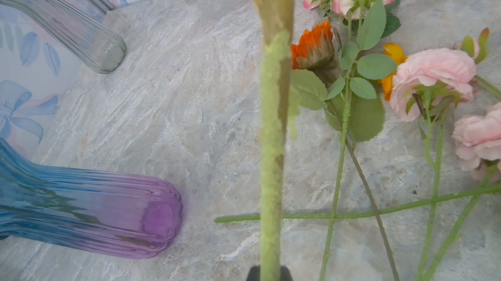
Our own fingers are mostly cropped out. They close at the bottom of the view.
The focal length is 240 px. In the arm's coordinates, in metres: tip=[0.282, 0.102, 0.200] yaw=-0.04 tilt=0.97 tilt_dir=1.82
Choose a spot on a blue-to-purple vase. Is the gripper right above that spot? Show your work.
Blue-to-purple vase: at (58, 196)
Spot straight below the gripper: (266, 279)
Offset right in the picture ~ -0.237 m
Offset up in the picture ~ 0.063 m
Picture right, in the arm's axes = (cos(yaw), sin(yaw)) = (cos(-0.04), sin(-0.04)) = (0.999, -0.040)
Picture up, in the arm's axes = (-sin(yaw), cos(yaw)) = (0.040, 0.999)
Move = offset right * picture right + offset up * picture up = -0.237 * (0.999, -0.040) + 0.063 * (0.040, 0.999) = (-0.234, 0.072) m
New position = tip + move = (0.282, 0.102) + (-0.234, 0.072) = (0.048, 0.174) m
Distance to move = sqrt((-0.234)**2 + 0.072**2) = 0.245 m
Lined up (within 0.02 m)? 0.245 >= 0.02, so no
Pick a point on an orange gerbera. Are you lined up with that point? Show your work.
Orange gerbera: at (314, 46)
Spot straight below the gripper: (266, 279)
Offset right in the picture ~ 0.014 m
Offset up in the picture ~ 0.233 m
Picture right, in the arm's axes = (cos(yaw), sin(yaw)) = (cos(-0.04), sin(-0.04)) = (0.999, -0.040)
Picture up, in the arm's axes = (-sin(yaw), cos(yaw)) = (0.040, 0.999)
Move = offset right * picture right + offset up * picture up = 0.014 * (0.999, -0.040) + 0.233 * (0.040, 0.999) = (0.023, 0.232) m
New position = tip + move = (0.282, 0.102) + (0.023, 0.232) = (0.305, 0.334) m
Distance to move = sqrt(0.023**2 + 0.232**2) = 0.233 m
Lined up (within 0.02 m)? 0.233 >= 0.02, so no
